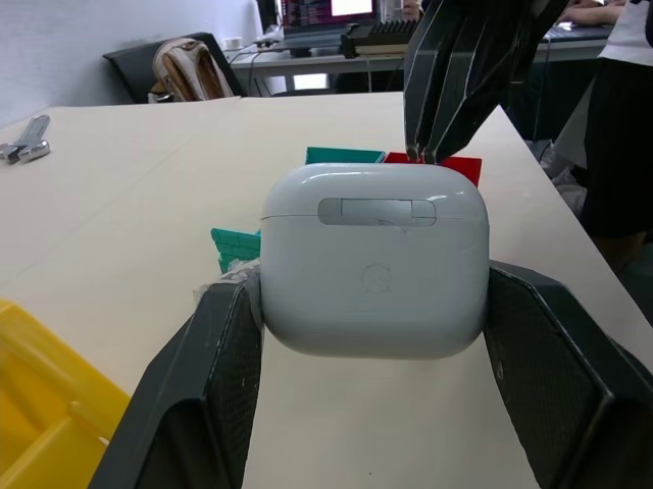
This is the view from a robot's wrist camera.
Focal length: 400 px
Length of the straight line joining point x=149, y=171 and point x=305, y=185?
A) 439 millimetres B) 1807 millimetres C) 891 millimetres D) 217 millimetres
A
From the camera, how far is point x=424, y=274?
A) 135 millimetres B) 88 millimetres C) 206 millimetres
B
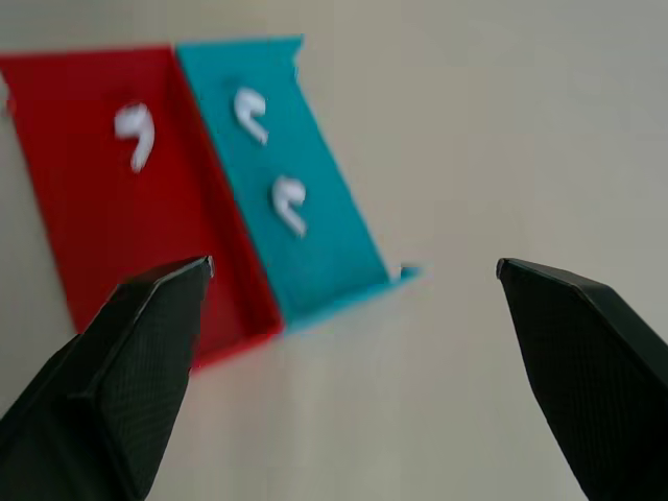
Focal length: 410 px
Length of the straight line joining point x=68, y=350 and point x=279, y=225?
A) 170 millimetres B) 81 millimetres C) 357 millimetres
A
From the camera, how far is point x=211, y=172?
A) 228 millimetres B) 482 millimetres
A
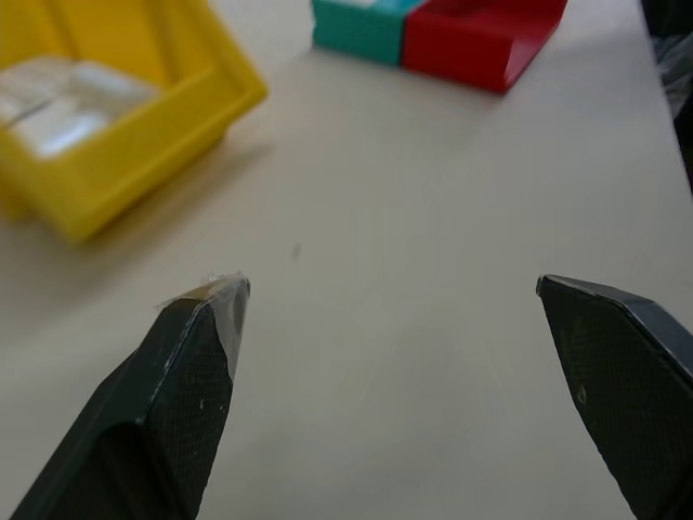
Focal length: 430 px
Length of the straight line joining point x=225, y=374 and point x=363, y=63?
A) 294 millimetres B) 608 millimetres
A
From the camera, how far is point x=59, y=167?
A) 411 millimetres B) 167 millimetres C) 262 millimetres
B
